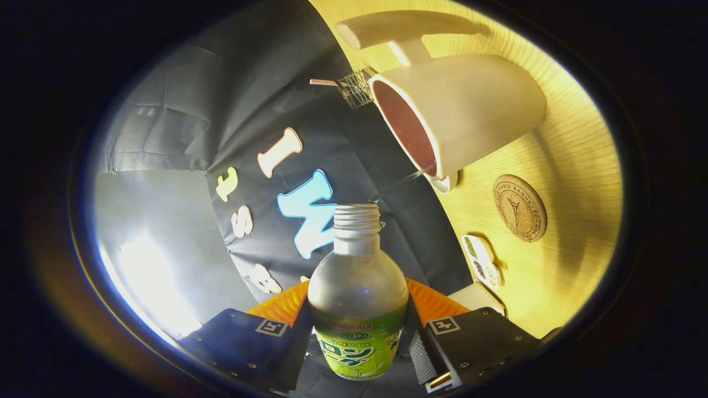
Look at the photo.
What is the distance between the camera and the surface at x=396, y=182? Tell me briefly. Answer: 0.625 meters from the camera.
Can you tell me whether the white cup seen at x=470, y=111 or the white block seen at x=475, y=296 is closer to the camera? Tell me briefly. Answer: The white cup, it seems.
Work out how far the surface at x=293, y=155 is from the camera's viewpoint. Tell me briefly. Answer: 0.753 meters from the camera.
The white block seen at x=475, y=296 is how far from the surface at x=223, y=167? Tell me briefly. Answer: About 1.445 meters, straight-line.
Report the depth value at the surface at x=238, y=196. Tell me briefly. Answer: The surface at x=238, y=196 sits about 0.888 meters away.
